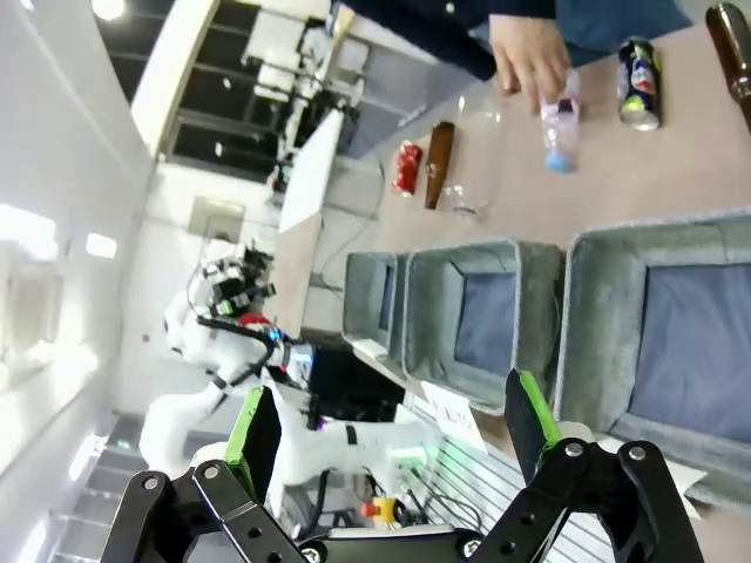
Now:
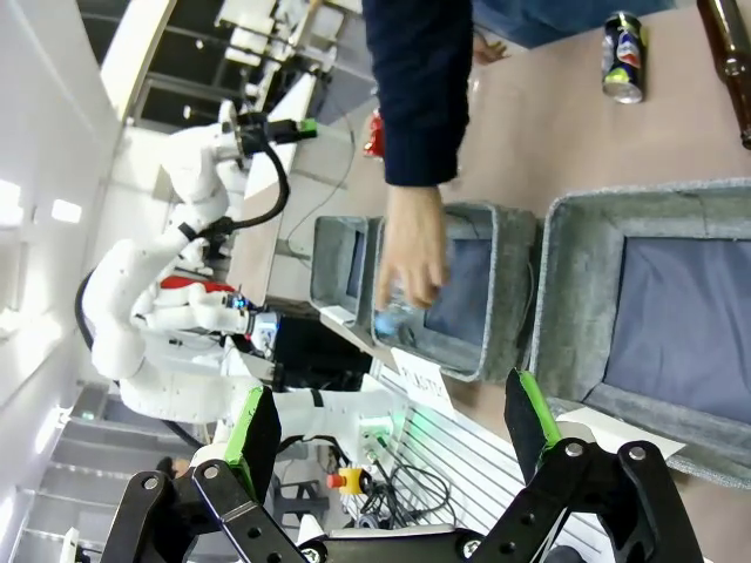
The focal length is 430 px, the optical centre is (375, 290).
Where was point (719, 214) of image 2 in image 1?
[738, 239]
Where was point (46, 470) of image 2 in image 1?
[80, 497]
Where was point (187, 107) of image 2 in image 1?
[218, 144]
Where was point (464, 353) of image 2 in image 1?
[493, 386]
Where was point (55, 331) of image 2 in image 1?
[91, 362]
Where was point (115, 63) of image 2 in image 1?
[145, 101]
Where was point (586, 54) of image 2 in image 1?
[601, 83]
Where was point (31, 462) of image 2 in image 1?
[65, 489]
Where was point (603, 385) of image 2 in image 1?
[628, 415]
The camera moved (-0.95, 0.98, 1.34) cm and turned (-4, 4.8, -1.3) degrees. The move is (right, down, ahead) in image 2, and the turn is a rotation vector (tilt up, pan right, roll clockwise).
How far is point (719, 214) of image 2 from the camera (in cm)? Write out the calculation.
In image 1: (738, 239)
Lens distortion: too large to triangulate
Depth ~ 29.8 cm
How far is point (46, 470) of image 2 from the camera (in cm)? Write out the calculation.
In image 1: (80, 497)
Lens distortion: too large to triangulate
Depth ~ 329.1 cm
